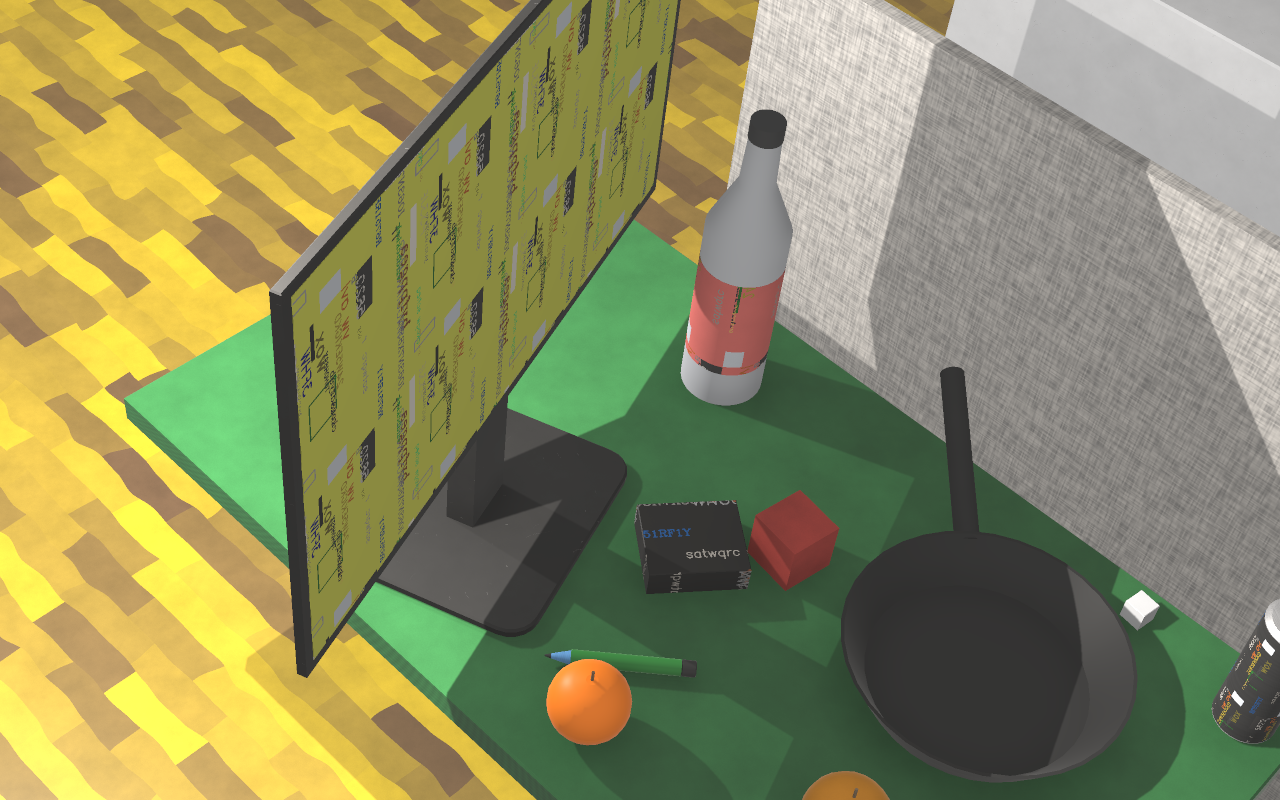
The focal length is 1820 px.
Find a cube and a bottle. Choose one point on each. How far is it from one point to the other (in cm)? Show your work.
Cube: pixel (792, 540), depth ≈ 150.7 cm
Bottle: pixel (740, 274), depth ≈ 155.2 cm
Gap in the image plane ≈ 22.7 cm
Depth gap = 155.2 - 150.7 = 4.5 cm
Total distance = √(gap in the image plane² + depth gap²) = √(22.7² + 4.5²) = 23.1 cm
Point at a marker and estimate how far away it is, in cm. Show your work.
Location: (632, 662)
Edge pixels: (545, 655), (696, 669)
Span in the image = √((696 - 545)² + (669 - 655)²) = 152 px
True span ≈ 12.2 cm
Depth = focal length · true span / span in the image = 1820 · 12.2 / 152 = 146.1 cm
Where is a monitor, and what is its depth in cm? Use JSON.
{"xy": [461, 328], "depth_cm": 128.6}
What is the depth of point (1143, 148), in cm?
319.1
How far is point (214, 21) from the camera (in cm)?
344.6
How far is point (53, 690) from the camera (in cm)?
242.7
